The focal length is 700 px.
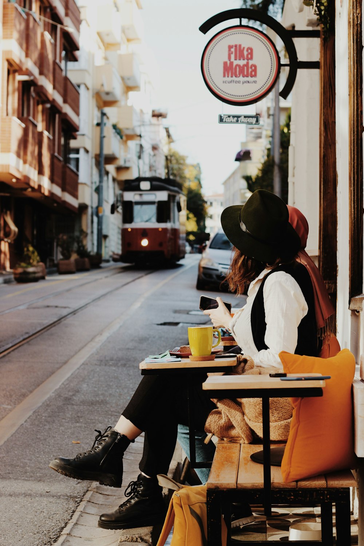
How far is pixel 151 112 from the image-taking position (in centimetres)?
7512

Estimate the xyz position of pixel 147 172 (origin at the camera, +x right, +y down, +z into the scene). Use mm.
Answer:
(-3417, -9894, 68812)

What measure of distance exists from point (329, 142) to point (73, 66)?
3407 cm

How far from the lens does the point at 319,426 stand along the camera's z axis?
261 centimetres

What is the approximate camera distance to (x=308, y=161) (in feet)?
28.3

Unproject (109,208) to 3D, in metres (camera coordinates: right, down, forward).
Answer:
(-4.75, -4.22, 46.03)

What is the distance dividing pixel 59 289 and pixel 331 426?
15369 mm

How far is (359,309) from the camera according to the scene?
11.4ft

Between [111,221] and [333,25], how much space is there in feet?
136

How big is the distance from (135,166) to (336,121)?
50.3 m

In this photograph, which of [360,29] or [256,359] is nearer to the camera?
[256,359]

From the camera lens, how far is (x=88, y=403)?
6449mm

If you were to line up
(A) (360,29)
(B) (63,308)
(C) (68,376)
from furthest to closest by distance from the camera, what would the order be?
1. (B) (63,308)
2. (C) (68,376)
3. (A) (360,29)

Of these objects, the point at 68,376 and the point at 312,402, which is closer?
the point at 312,402

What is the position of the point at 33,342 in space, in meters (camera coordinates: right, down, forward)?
(-2.04, 0.96, 9.62)

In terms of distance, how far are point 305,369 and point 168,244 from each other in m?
24.6

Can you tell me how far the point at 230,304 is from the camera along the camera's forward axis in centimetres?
400

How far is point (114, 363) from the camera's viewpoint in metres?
8.29

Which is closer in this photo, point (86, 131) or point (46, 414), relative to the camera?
point (46, 414)

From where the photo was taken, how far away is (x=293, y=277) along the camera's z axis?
321 cm

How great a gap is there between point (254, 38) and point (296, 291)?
14.8ft

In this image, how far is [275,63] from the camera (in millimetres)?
6871

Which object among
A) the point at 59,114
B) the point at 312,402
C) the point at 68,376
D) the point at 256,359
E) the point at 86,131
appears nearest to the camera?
the point at 312,402
